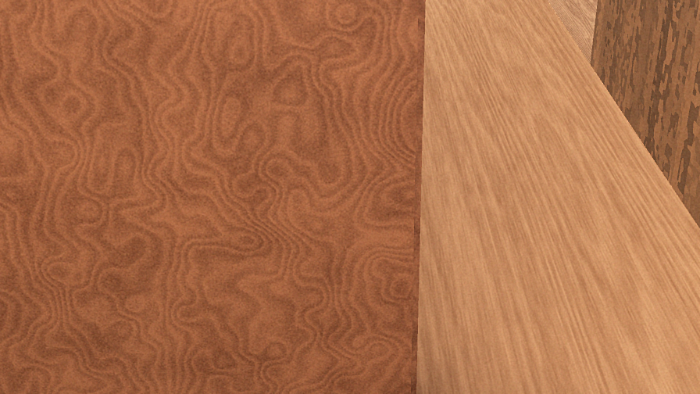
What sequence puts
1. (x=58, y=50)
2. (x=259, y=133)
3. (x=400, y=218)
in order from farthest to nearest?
(x=400, y=218) → (x=259, y=133) → (x=58, y=50)

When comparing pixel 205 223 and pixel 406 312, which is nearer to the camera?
pixel 205 223

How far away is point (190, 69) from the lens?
31.6cm

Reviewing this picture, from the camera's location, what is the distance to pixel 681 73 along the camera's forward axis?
1.335 m

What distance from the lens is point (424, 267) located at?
57.0cm

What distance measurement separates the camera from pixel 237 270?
358mm

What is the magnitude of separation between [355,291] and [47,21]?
0.157 m

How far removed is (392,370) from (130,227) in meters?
0.129

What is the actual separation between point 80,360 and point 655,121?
1256 millimetres

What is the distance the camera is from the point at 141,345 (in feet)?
1.221

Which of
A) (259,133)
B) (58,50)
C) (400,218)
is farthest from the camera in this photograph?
(400,218)

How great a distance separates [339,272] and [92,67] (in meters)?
0.125

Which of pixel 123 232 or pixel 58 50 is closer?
pixel 58 50

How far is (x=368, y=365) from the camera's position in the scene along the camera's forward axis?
1.271 ft

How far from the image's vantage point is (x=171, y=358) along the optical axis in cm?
37.7

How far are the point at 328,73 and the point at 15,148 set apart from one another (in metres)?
0.117

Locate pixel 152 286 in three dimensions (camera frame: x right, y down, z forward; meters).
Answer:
(-0.079, 0.036, 0.359)

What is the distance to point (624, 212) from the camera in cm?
62.6

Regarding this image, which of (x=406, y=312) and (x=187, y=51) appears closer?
(x=187, y=51)

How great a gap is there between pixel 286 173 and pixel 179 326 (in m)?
0.083

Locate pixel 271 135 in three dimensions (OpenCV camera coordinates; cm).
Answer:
(-2.9, -2.3, 33.1)

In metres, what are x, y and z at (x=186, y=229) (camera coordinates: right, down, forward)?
(-0.063, 0.013, 0.347)

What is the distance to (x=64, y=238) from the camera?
34.5cm
